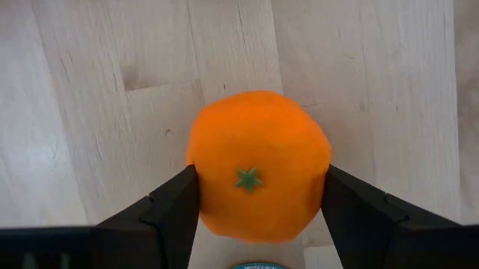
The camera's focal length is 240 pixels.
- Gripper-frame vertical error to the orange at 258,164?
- 1.2 cm up
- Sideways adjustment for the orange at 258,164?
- 0.3 cm left
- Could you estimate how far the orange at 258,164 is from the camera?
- 9.2 cm
